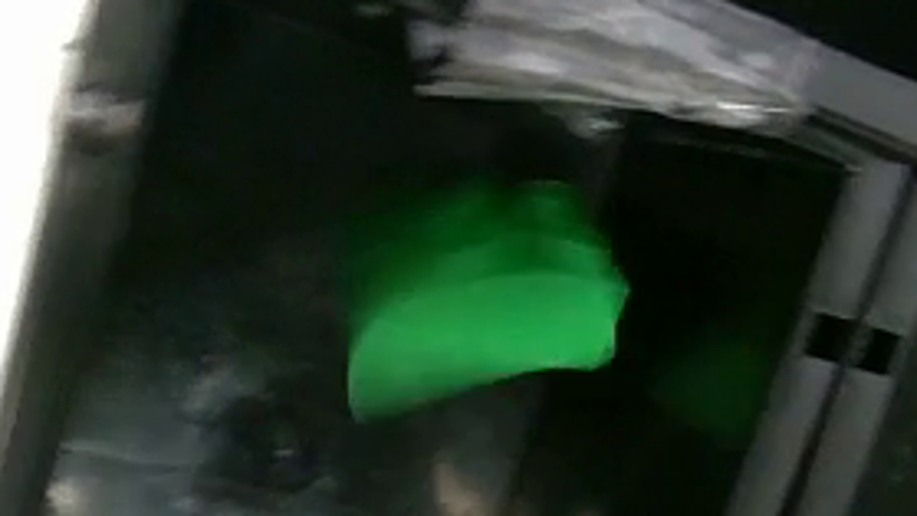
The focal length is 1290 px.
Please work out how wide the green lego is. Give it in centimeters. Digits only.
4.6

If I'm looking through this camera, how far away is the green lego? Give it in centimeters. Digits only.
21.8

